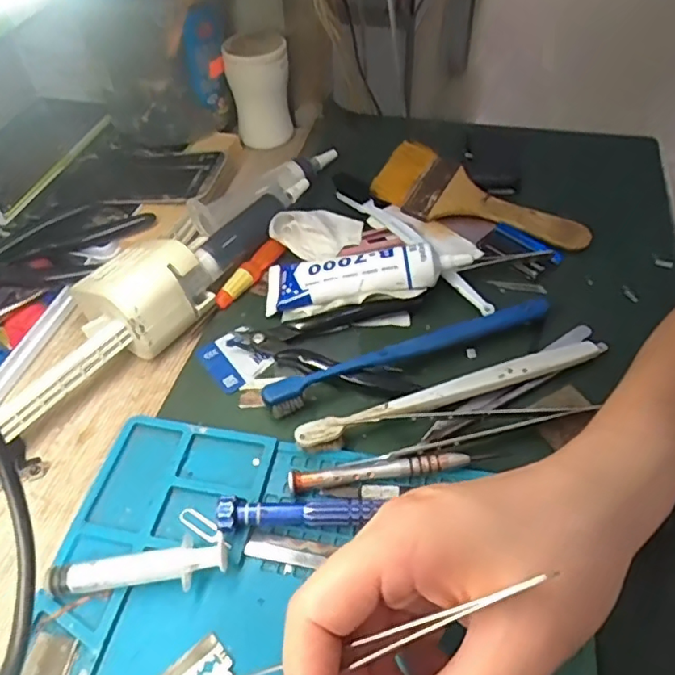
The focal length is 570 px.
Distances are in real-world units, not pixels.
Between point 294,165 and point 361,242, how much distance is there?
0.088m

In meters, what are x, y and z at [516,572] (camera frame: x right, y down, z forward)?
(0.055, 0.072, 0.175)

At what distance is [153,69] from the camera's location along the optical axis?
446 mm

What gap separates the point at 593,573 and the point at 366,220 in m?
0.305

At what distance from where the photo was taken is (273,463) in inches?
11.92

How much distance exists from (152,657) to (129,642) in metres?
0.012

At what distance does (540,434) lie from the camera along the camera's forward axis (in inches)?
11.92

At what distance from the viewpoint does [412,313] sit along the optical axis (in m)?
0.370

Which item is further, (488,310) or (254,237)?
(254,237)

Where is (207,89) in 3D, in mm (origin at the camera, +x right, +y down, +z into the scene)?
(-107, -204, 468)

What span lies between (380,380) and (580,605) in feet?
0.567

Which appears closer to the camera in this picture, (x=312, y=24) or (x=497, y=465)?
(x=497, y=465)

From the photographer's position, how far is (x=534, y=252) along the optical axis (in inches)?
15.29

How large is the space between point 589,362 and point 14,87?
576mm

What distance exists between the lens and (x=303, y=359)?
1.117 ft

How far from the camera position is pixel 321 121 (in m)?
0.522

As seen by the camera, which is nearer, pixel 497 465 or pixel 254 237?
pixel 497 465

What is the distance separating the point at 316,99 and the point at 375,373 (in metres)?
0.300

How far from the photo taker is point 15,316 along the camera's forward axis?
0.381 metres

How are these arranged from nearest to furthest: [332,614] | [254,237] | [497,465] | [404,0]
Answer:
1. [332,614]
2. [497,465]
3. [254,237]
4. [404,0]

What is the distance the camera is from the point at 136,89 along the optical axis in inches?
18.03

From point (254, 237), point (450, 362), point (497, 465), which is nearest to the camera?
point (497, 465)

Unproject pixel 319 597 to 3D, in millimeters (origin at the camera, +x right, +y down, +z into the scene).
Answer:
(-6, 83, 182)
